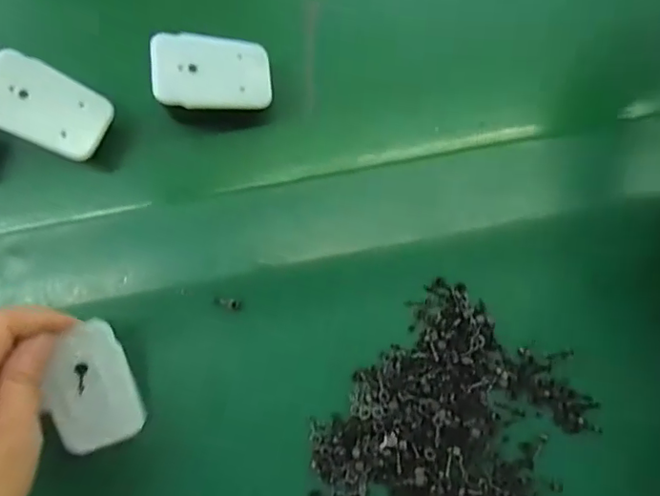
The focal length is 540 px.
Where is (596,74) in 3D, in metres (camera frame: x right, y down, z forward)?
(0.210, -0.136, 0.426)

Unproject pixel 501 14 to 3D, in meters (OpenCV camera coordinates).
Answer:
(0.137, -0.186, 0.432)

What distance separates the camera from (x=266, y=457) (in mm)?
382

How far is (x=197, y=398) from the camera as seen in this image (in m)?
0.354

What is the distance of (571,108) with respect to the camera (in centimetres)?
43.6

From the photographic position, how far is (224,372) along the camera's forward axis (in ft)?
1.207

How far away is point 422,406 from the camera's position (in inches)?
12.16

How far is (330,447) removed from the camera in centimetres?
30.9

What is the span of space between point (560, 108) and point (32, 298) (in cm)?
40.6

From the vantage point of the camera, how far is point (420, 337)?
12.80 inches

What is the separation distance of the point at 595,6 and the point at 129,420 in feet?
1.438

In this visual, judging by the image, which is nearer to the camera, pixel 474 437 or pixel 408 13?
pixel 474 437

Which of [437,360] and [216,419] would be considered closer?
[437,360]

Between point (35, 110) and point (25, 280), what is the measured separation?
0.326ft

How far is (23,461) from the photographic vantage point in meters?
0.246

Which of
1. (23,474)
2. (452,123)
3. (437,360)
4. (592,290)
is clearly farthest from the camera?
(452,123)

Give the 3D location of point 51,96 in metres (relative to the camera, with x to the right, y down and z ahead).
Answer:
(-0.159, -0.086, 0.310)

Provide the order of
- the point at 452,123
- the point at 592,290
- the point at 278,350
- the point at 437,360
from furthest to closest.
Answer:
the point at 452,123 > the point at 278,350 > the point at 592,290 > the point at 437,360

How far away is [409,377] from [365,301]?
4.60 inches

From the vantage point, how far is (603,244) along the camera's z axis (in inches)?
13.95

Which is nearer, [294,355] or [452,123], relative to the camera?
[294,355]

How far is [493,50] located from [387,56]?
8.9 cm

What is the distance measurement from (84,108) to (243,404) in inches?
8.52
